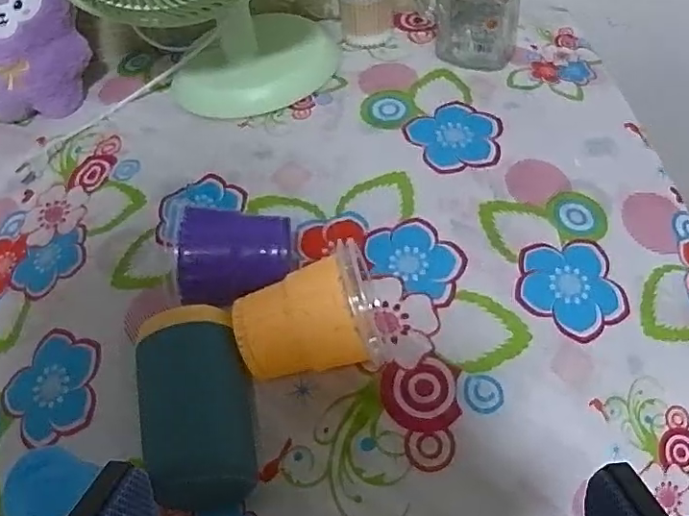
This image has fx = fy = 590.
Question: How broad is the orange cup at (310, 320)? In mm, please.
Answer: My estimate is 81 mm.

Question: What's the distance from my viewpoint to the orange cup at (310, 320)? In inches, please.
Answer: Looks like 12.9 in.

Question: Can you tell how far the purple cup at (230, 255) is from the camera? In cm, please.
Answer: I'd estimate 36.4 cm.

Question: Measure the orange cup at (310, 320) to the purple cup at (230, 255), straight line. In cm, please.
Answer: 7.7 cm

